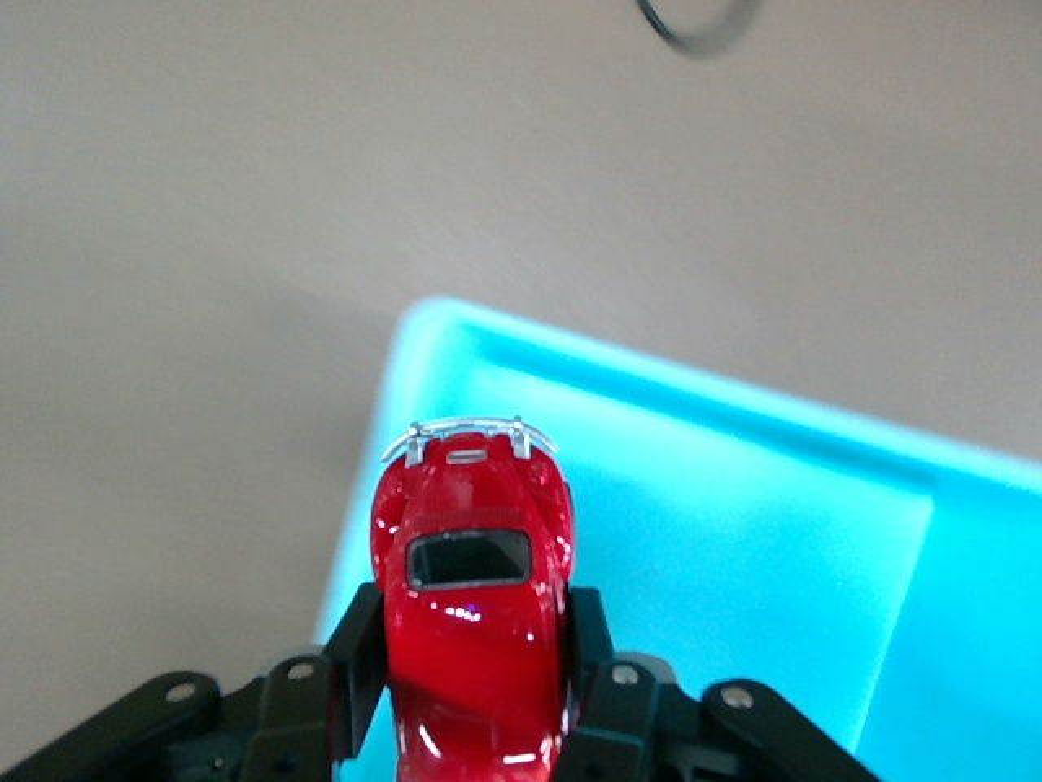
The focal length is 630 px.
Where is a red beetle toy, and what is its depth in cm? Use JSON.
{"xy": [472, 533], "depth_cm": 13.0}
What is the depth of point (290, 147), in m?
0.295
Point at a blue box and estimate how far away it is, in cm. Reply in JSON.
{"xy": [837, 557], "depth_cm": 28.8}
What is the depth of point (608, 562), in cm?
29.3
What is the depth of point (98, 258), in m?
0.299
